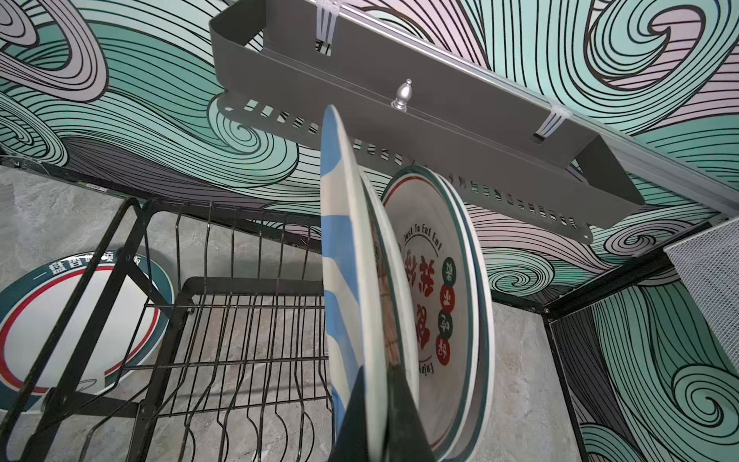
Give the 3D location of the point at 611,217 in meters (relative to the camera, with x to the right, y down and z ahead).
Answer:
(0.236, -0.012, 0.257)

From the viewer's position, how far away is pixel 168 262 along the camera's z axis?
461 mm

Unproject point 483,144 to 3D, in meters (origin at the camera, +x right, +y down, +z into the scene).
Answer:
(0.091, -0.064, 0.211)

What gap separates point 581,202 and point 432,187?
0.544 ft

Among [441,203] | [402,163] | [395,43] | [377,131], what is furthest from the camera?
[395,43]

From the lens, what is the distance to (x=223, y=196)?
52.3cm

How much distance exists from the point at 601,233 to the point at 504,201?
380mm

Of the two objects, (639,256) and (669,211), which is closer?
(669,211)

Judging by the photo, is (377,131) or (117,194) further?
(117,194)

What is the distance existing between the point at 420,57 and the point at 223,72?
19.0 cm

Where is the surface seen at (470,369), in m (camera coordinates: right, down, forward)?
(0.051, 0.065, 0.136)

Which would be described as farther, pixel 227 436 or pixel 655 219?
pixel 655 219

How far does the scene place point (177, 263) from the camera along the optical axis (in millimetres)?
465

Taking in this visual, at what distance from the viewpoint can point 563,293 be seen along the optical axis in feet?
2.11

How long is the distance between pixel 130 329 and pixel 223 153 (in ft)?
0.90

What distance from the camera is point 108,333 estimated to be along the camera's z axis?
384 millimetres

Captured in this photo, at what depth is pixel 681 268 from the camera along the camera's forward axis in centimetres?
39.3

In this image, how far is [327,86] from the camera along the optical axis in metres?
0.19

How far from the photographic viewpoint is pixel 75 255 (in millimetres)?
415

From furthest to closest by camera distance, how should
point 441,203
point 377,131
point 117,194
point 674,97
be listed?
point 117,194 → point 674,97 → point 377,131 → point 441,203

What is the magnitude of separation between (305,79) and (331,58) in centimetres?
12.1

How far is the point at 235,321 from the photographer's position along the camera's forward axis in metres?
0.44

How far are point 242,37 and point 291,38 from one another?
0.07 m
